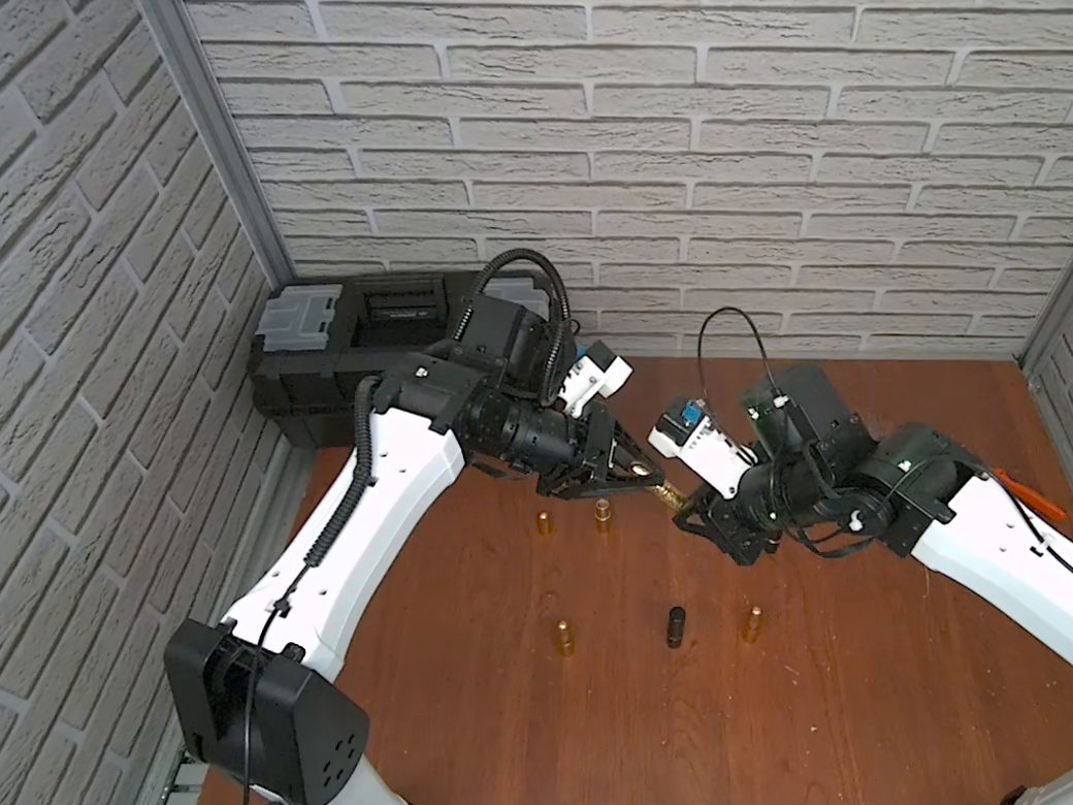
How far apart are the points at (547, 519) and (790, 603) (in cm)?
33.7
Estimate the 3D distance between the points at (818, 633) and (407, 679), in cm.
50.7
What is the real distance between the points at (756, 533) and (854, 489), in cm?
14.4
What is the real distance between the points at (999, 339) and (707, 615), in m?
0.712
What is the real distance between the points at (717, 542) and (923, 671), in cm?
40.0
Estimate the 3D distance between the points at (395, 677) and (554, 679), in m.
0.191
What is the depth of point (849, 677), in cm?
89.5
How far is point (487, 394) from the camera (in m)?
0.552
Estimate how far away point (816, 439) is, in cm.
54.3
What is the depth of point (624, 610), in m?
0.952
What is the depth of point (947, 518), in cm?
48.2
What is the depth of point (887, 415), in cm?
115.7
